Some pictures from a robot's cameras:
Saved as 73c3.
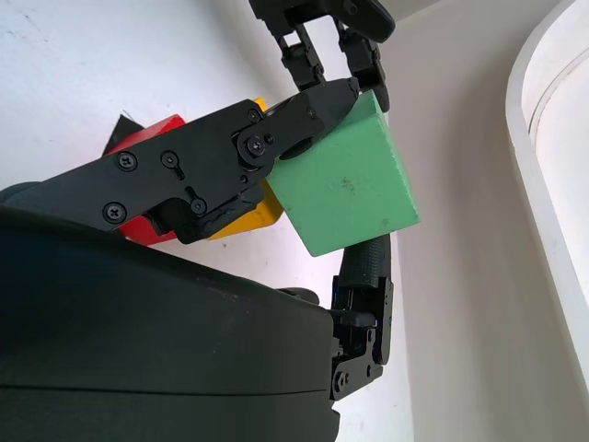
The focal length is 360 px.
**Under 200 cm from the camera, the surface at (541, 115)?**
Yes

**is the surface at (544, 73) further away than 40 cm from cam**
Yes

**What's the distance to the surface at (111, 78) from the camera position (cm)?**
22.4

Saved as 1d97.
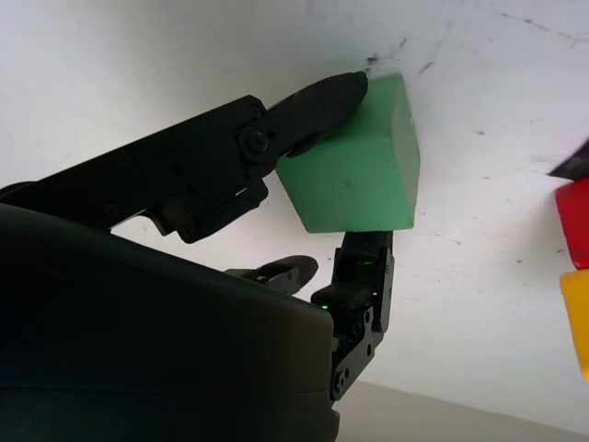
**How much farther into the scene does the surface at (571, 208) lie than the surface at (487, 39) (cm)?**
4.1

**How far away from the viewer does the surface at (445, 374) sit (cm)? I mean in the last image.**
54.7

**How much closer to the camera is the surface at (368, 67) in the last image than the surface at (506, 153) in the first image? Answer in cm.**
69.8

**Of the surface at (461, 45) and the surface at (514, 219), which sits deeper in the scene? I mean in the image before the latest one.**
surface at (461, 45)

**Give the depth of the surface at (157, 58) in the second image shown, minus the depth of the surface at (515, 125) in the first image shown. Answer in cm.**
-52.3

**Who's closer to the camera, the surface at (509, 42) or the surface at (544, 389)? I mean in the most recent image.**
surface at (509, 42)

